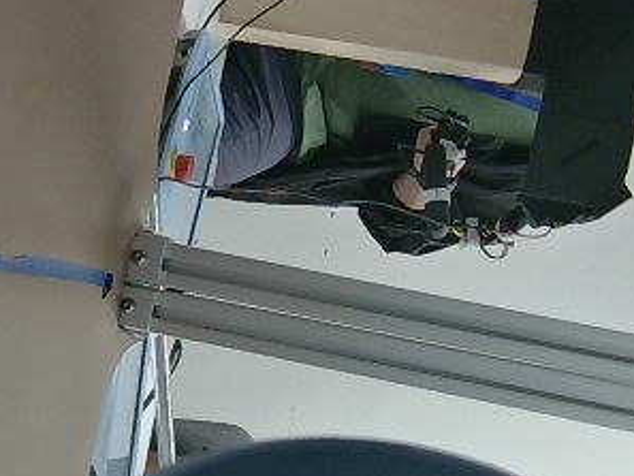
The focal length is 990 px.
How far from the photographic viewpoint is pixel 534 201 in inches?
50.78

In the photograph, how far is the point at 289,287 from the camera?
0.633 meters

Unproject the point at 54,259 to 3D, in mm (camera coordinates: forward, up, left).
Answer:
(508, -11, 137)

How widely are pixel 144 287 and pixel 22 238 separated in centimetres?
18.1

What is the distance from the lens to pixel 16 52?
16.21 inches

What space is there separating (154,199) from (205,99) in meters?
0.477

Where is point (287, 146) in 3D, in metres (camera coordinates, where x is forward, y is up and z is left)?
(1.601, 0.147, 0.049)

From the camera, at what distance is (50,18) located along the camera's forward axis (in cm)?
44.3

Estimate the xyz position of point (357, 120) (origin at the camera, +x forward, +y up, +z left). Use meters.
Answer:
(1.644, 0.192, -0.065)

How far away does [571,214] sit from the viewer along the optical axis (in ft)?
4.244

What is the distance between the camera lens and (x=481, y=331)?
0.625 m

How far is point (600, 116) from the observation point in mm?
1274

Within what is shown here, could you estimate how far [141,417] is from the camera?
1140mm

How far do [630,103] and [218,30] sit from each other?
523mm

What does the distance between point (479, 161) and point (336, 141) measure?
23.6cm

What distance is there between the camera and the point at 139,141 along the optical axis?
63.1 centimetres

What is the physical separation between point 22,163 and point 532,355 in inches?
13.36
